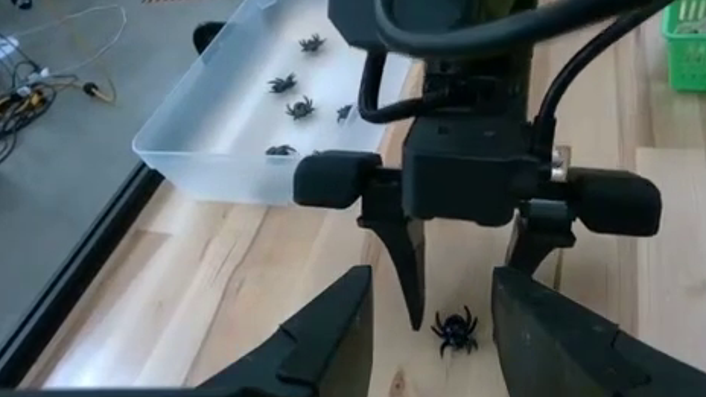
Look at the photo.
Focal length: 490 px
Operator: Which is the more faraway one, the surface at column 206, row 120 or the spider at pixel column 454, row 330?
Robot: surface at column 206, row 120
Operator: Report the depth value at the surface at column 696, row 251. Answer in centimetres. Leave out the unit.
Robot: 27.7
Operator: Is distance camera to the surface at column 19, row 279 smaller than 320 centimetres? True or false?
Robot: true
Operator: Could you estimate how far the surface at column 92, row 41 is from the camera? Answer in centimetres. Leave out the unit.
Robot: 294.7
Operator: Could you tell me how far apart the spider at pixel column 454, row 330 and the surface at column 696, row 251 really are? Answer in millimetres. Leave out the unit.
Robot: 152
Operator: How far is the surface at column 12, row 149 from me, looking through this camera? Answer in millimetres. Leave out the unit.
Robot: 2403
